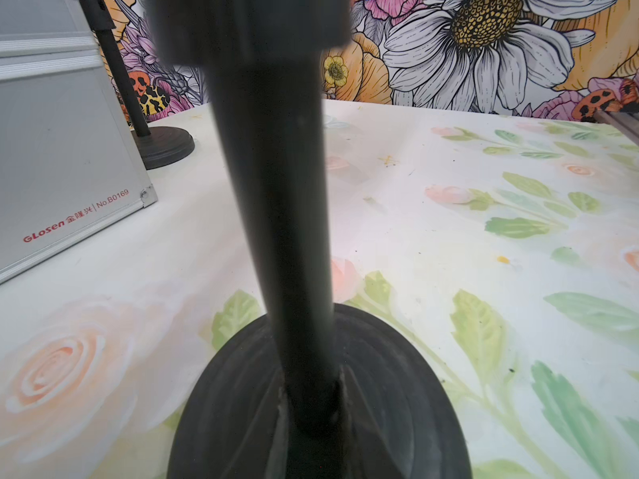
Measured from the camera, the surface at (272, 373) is 130 millimetres away.
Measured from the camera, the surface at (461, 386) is 131 millimetres away.
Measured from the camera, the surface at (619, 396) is 127 millimetres away.
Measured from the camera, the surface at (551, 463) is 110 millimetres away.
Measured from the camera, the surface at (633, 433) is 117 millimetres away.
